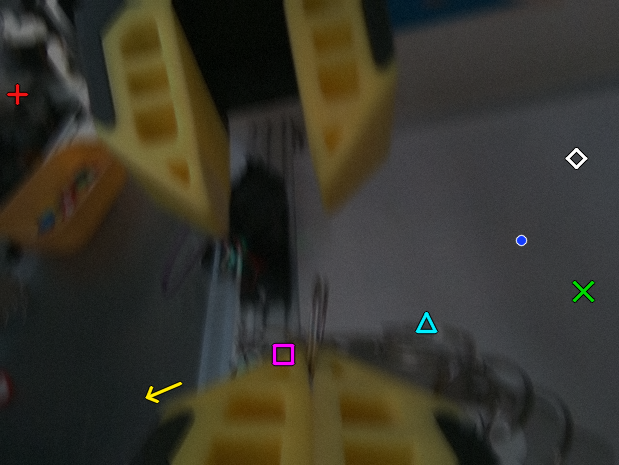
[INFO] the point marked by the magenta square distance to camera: 0.09m.
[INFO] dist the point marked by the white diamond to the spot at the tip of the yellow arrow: 0.67m.
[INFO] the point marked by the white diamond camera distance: 0.55m.
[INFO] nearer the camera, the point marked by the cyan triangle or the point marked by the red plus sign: The point marked by the cyan triangle.
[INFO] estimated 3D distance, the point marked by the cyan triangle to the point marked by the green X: 0.18m.
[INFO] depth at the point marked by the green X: 0.43m.
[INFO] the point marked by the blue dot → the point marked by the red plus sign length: 1.31m.
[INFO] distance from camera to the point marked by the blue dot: 0.49m.
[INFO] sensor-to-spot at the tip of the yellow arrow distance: 0.46m.
